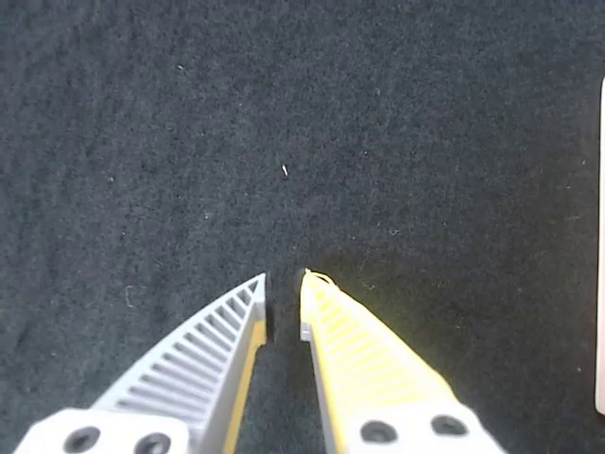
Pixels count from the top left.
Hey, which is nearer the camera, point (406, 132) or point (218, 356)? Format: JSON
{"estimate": "point (218, 356)"}
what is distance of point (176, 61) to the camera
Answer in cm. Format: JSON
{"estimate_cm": 16.4}
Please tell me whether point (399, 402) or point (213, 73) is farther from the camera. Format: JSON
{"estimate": "point (213, 73)"}
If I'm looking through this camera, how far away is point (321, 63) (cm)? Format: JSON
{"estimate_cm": 16.3}
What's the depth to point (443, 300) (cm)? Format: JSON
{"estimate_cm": 15.3}
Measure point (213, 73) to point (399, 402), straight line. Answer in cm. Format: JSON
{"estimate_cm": 13.1}
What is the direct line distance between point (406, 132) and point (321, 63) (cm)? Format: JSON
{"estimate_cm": 4.1}
